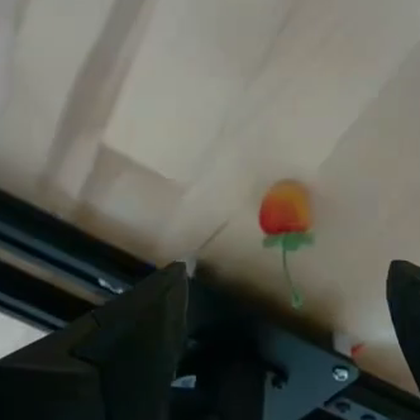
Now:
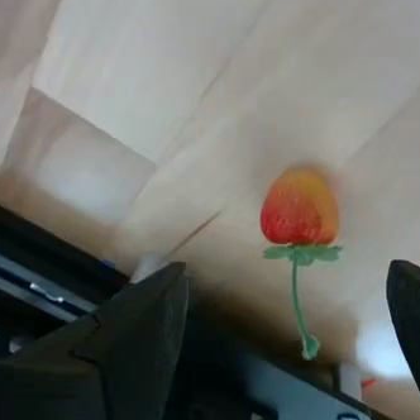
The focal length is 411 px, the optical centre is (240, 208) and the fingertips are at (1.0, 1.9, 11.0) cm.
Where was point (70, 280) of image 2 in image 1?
[127, 276]
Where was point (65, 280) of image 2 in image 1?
[124, 276]
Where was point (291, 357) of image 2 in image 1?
[295, 329]
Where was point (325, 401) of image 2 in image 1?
[323, 357]
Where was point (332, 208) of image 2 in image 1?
[306, 207]
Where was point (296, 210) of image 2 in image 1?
[282, 211]
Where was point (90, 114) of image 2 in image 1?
[141, 156]
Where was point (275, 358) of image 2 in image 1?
[282, 327]
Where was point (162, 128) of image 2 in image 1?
[188, 163]
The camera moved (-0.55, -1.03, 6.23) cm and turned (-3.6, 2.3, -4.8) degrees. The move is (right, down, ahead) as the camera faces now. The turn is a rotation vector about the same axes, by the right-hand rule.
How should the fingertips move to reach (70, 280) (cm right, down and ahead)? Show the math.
Match in image 1: (127, 276)
Lens distortion: small
Without the rotation = (127, 276) rotated by (3.6, -2.3, 4.8) degrees = (106, 240)
Disparity in y = 240 - 280 = -40 px
Pixels from centre = 240 - 208 = 32 px
Depth = (focal length · move down - pixels from centre · move ahead) / disparity = (411 · (-1.03) - 32 · 6.23) / (-40) = (-423.33 - 199.36) / (-40) = -622.69 / (-40) = 15.6 cm
Right of the camera = (x - centre x) · depth / focal length = (70 - 240) · 15.6 / 411 = -6.5 cm
Down from the camera = (y - centre y) · depth / focal length = (280 - 208) · 15.6 / 411 = 2.7 cm
From the fingertips = (right, down, depth) - fingertips = (-6.5, 2.7, 15.6) - (1.0, 1.9, 11.0) = (-7.5, 0.8, 4.6) cm
Would closing now pinch that exact spot? no
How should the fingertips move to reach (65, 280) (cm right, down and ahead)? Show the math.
Match in image 1: (124, 276)
Lens distortion: small
Without the rotation = (124, 276) rotated by (3.6, -2.3, 4.8) degrees = (103, 240)
Disparity in y = 240 - 280 = -40 px
Pixels from centre = 240 - 208 = 32 px
Depth = (focal length · move down - pixels from centre · move ahead) / disparity = (411 · (-1.03) - 32 · 6.23) / (-40) = (-423.33 - 199.36) / (-40) = -622.69 / (-40) = 15.6 cm
Right of the camera = (x - centre x) · depth / focal length = (65 - 240) · 15.6 / 411 = -6.6 cm
Down from the camera = (y - centre y) · depth / focal length = (280 - 208) · 15.6 / 411 = 2.7 cm
From the fingertips = (right, down, depth) - fingertips = (-6.6, 2.7, 15.6) - (1.0, 1.9, 11.0) = (-7.6, 0.8, 4.6) cm
Would closing now pinch that exact spot? no
